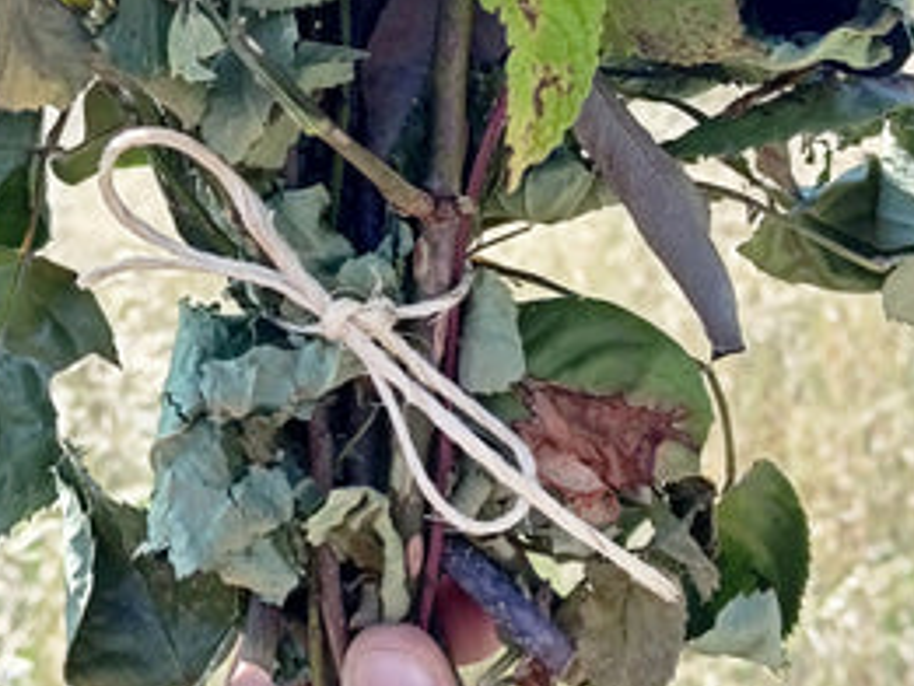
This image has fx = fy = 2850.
Need depth of the white string from the camera.
Answer:
The white string lies at roughly 0.476 m from the camera.
Need depth of point (288, 673) from the camera.
Answer:
Point (288, 673) lies at roughly 0.523 m from the camera.
Need depth of point (467, 383) from the camera.
Answer:
Point (467, 383) lies at roughly 0.492 m from the camera.
Need depth of point (404, 481) from the camera.
Answer:
Point (404, 481) lies at roughly 0.500 m from the camera.
